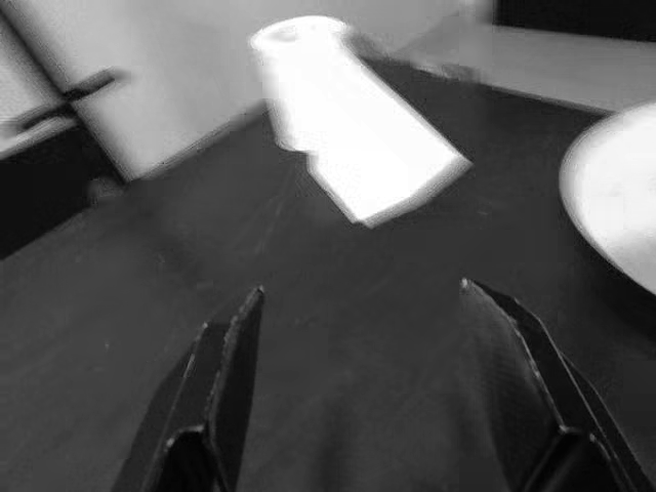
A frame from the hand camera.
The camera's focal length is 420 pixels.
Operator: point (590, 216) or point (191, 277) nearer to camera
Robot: point (590, 216)
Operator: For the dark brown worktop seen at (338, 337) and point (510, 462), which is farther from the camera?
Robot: the dark brown worktop seen at (338, 337)
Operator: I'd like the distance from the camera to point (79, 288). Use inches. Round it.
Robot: ~13 inches
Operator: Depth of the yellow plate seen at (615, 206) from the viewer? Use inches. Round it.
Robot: ~10 inches
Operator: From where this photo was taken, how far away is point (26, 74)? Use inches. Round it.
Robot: ~38 inches
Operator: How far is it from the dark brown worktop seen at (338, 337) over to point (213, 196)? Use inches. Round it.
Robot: ~8 inches
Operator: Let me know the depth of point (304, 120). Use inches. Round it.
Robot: ~14 inches
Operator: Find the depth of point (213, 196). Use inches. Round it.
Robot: ~15 inches
